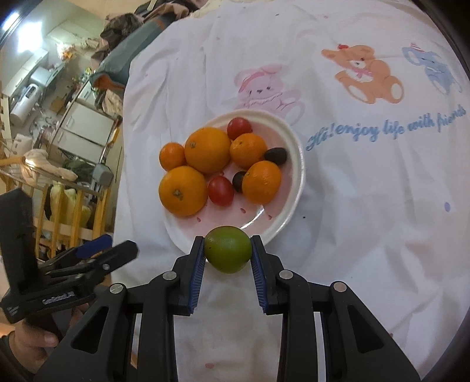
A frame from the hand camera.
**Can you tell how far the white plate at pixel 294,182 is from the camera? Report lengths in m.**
It's roughly 0.164 m from the lens.

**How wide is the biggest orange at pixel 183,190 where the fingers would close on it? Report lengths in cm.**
Something like 6.1 cm.

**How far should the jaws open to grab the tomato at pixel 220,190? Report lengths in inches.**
I'd say 1.3 in.

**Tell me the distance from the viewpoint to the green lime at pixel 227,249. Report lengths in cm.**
The depth is 10.7 cm.

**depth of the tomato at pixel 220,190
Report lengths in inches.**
Depth: 8.1 in.

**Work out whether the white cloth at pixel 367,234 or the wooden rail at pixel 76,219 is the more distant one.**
The wooden rail, it's more distant.

